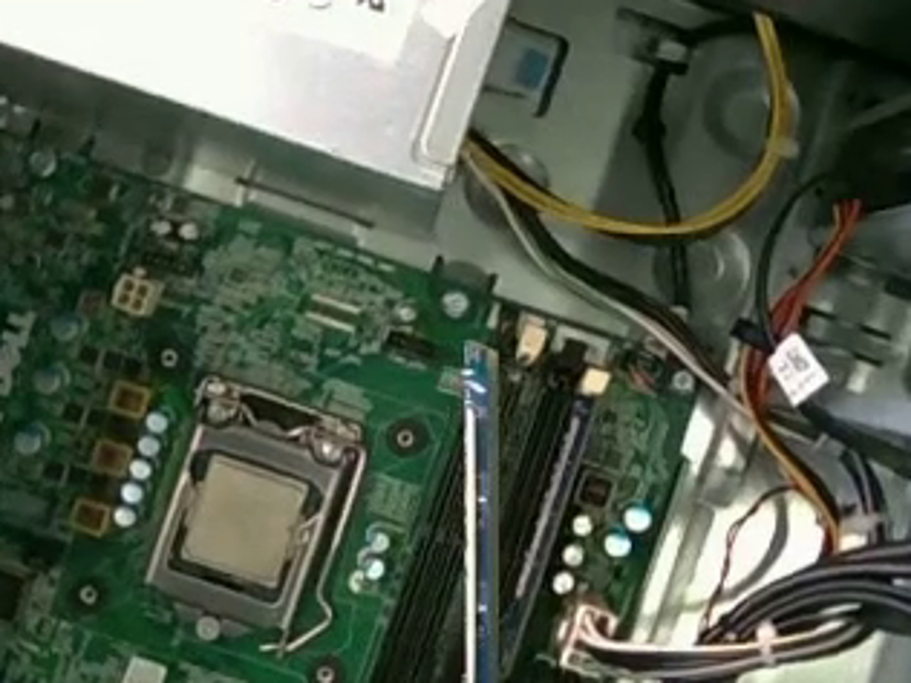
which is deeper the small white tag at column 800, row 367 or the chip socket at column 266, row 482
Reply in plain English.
Of the small white tag at column 800, row 367 and the chip socket at column 266, row 482, the more remote from the camera is the chip socket.
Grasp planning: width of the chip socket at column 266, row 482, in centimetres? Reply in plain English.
A gripper closing on the chip socket at column 266, row 482 needs an opening of about 5.0 centimetres.
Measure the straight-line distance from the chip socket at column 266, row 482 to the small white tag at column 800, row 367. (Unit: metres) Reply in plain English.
The chip socket at column 266, row 482 and the small white tag at column 800, row 367 are 0.156 metres apart.
